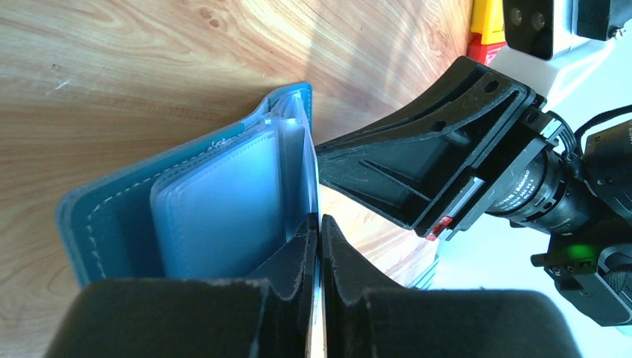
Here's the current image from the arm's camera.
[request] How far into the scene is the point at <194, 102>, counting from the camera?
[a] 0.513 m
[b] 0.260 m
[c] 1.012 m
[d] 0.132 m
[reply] d
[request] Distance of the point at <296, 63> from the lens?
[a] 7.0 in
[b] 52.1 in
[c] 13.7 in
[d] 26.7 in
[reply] a
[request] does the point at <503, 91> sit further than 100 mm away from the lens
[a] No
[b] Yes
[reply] b
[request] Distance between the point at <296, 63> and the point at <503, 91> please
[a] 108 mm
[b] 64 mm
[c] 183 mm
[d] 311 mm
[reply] a
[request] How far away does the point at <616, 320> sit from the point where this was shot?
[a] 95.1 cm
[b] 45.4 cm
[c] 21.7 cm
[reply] c
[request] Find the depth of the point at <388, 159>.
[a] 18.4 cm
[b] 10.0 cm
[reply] a
